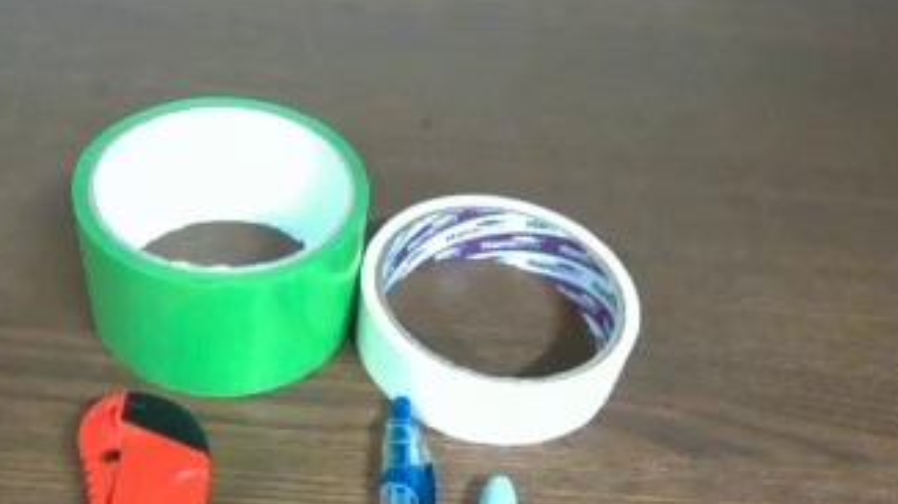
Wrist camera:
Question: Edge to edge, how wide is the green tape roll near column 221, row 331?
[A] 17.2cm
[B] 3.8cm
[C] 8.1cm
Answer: C

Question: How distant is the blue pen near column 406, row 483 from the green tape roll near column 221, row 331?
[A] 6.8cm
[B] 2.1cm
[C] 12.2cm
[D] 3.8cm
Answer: A

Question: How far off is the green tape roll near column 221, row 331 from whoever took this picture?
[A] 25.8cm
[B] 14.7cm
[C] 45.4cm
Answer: A

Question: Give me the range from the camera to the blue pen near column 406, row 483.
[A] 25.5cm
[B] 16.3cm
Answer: A

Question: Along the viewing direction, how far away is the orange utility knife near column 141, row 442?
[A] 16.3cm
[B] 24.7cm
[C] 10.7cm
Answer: B

